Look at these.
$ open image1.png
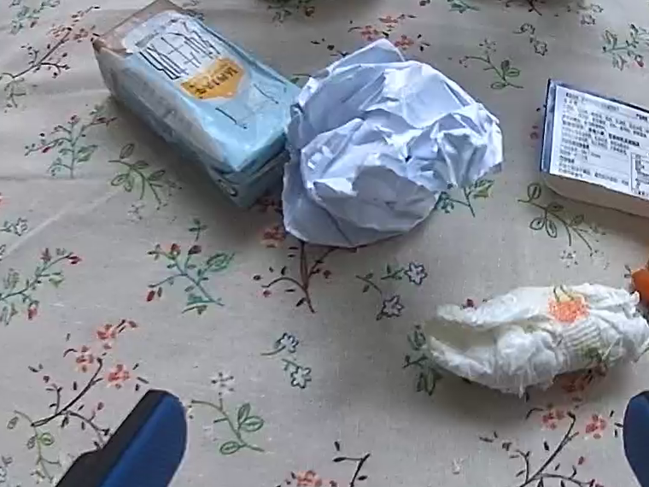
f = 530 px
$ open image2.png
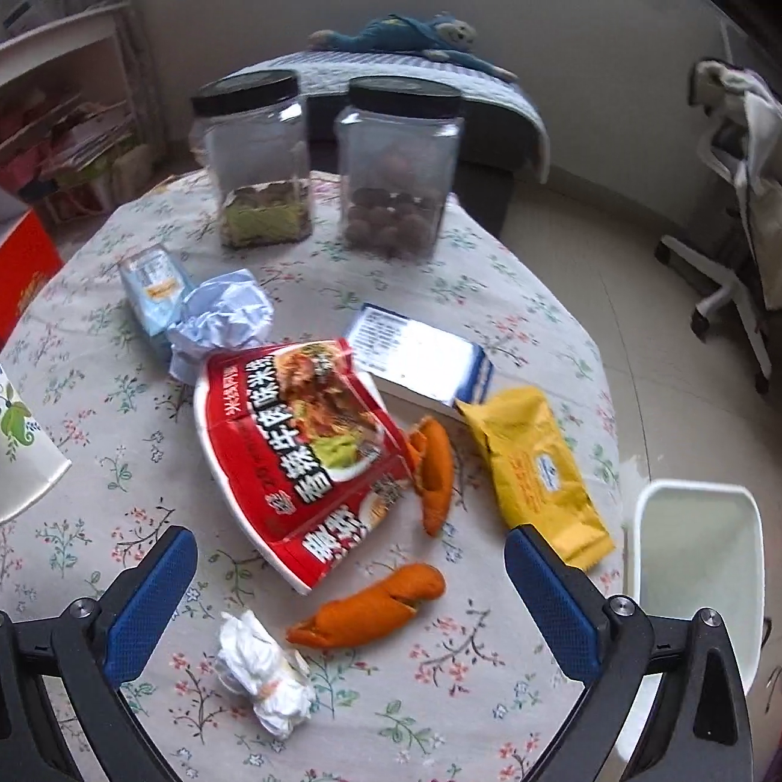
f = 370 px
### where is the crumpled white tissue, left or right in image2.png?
left

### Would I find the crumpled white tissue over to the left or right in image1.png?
right

